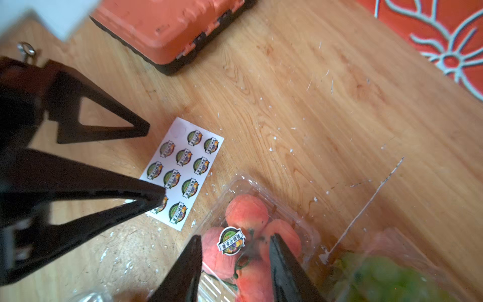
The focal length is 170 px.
gripper nearer the white sticker sheet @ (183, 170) vs the small peach box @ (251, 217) = the small peach box
hand lateral shift for the round sticker = left 0.5 centimeters
the round sticker forward offset from the jaw tips along the tool axis = 4.2 centimeters
